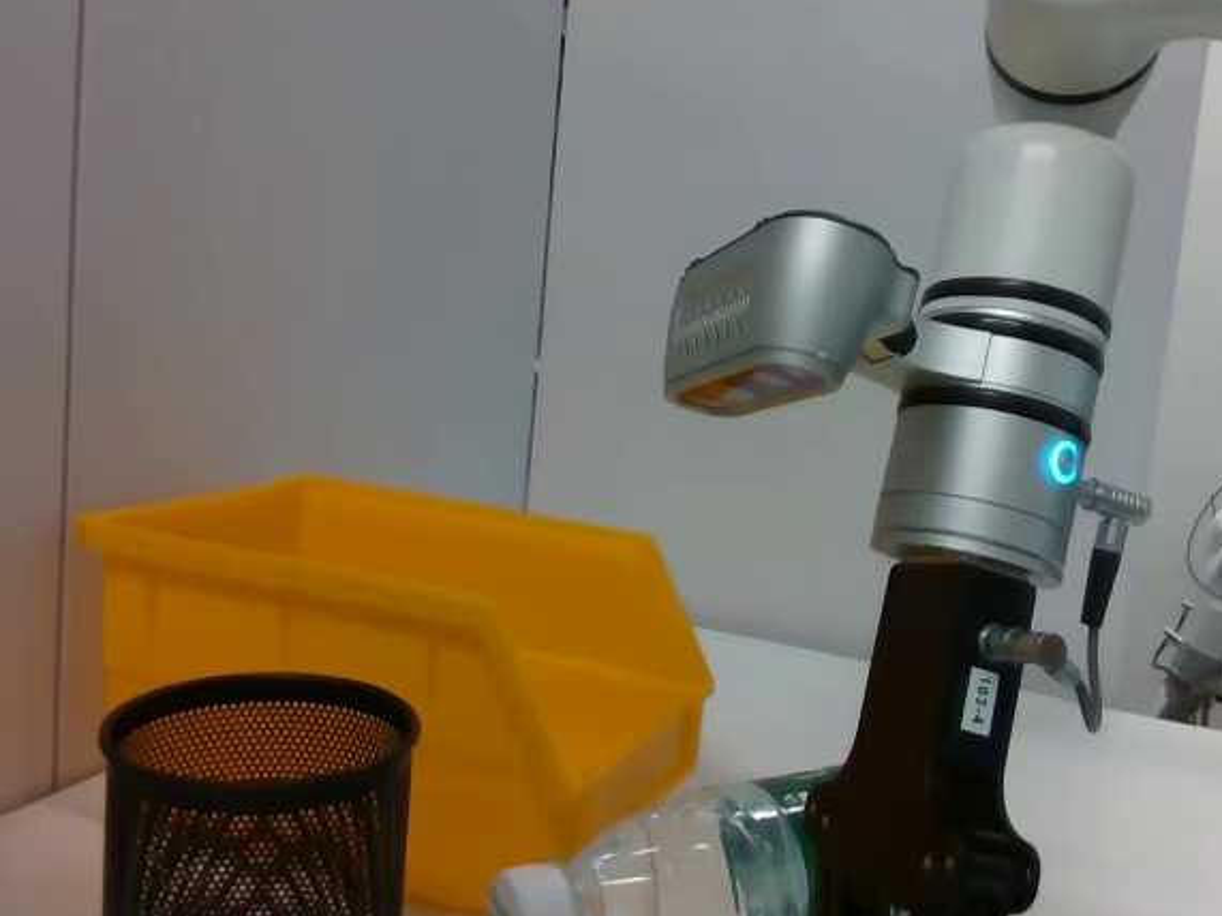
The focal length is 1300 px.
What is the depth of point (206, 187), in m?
0.572
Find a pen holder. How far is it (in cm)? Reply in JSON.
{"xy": [260, 797], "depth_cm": 31.7}
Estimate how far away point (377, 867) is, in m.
0.344
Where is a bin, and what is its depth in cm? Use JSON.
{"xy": [431, 619], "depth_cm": 44.2}
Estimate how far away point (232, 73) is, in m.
0.579
